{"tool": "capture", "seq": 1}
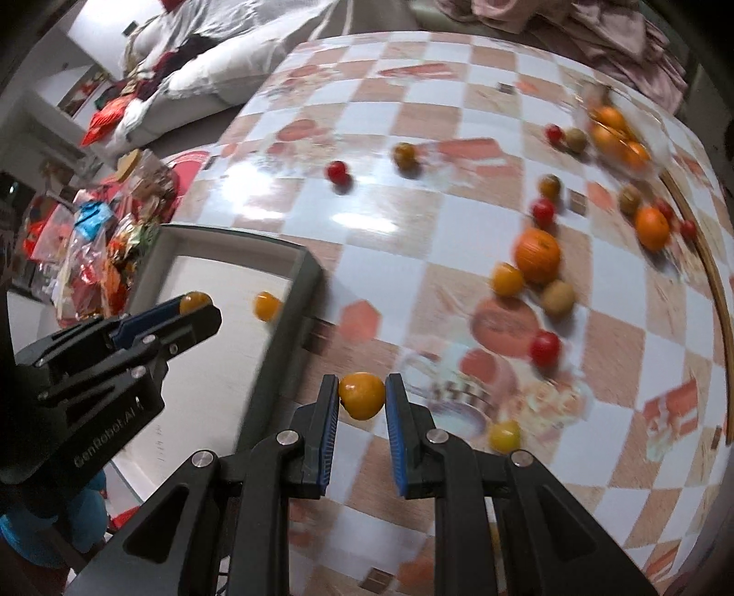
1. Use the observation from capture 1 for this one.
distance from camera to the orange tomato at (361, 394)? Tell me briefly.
11.3 cm or so.
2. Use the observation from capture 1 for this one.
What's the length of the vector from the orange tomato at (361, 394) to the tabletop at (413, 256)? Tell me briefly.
About 12.4 cm apart.
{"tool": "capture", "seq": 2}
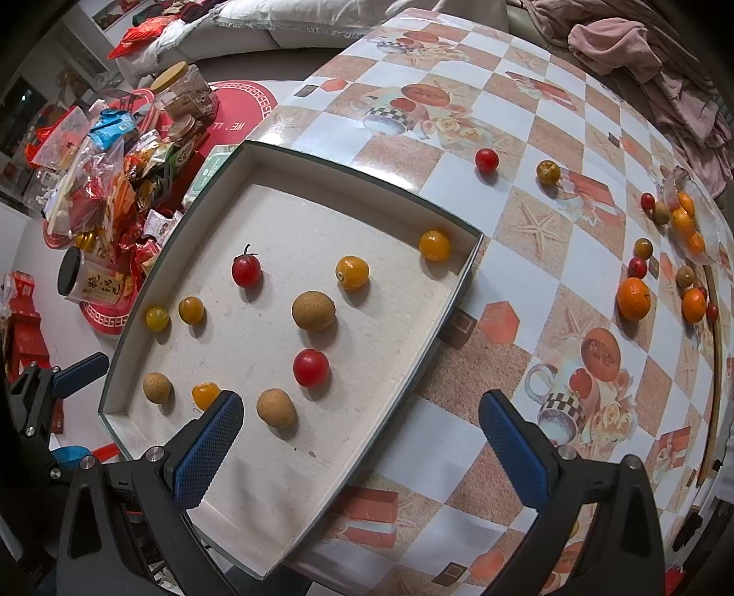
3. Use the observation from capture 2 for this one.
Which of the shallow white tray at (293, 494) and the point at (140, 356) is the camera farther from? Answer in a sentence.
The point at (140, 356) is further.
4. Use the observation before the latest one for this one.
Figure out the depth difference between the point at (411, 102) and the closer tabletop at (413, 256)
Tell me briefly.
4.1 cm farther.
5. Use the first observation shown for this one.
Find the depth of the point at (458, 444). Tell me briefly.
Around 6.9 cm.
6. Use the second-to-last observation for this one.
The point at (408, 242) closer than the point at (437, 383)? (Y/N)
N.
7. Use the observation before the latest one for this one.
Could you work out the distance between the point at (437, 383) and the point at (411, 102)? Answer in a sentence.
I get 28.6 cm.
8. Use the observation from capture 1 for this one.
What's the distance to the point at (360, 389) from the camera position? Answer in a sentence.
It's 11.4 cm away.
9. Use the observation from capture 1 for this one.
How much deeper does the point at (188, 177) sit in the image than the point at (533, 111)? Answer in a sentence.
My estimate is 43.7 cm.
